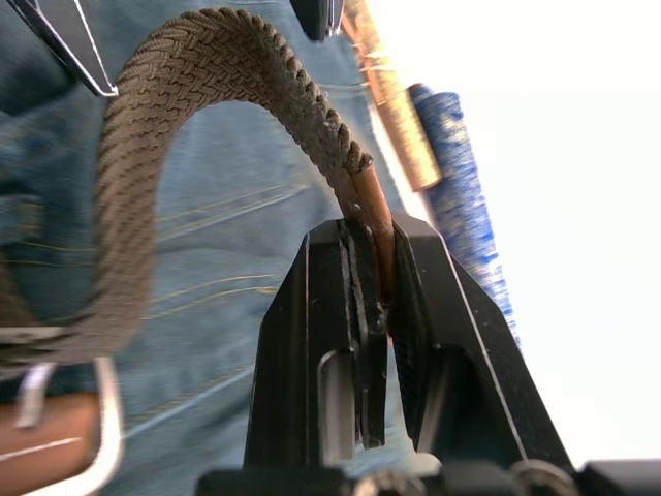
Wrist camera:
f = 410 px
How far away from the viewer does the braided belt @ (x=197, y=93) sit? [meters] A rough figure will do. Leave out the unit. 0.12
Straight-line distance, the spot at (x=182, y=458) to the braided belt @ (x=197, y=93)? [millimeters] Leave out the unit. 132
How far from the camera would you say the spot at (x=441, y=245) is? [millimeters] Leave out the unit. 75
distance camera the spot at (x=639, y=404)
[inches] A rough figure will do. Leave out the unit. 21
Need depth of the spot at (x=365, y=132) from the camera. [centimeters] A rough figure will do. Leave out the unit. 47
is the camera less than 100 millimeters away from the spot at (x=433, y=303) Yes.
